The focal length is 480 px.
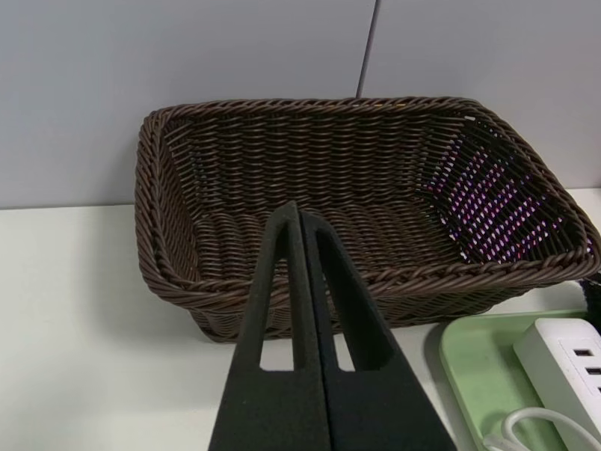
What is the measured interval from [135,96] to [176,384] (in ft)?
0.745

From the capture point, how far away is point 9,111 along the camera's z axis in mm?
368

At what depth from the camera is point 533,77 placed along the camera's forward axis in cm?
43.9

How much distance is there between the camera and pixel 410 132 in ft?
1.448

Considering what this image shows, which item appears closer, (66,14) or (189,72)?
(66,14)

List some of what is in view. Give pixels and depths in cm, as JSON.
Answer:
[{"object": "brown basket", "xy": [362, 169], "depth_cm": 45.2}]

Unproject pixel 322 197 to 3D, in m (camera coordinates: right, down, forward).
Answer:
(0.019, -0.026, 0.458)

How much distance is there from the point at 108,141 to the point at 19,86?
0.258 feet

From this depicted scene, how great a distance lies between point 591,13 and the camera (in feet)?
1.332

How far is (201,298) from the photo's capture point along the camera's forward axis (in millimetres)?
258

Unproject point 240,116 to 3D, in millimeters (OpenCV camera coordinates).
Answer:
(-50, -89, 395)

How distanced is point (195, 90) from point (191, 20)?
5.6 cm

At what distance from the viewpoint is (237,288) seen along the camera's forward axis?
267 millimetres

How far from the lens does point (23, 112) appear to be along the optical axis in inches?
14.62

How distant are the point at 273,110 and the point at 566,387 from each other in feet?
0.943

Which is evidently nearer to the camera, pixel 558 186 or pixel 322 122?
pixel 558 186

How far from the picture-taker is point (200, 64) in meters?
0.374

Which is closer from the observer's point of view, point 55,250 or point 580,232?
point 580,232
